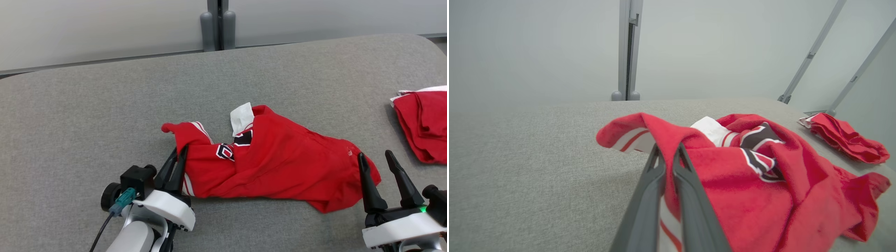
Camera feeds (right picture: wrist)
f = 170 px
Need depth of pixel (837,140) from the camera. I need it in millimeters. 330 millimeters
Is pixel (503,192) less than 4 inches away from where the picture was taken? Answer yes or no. no
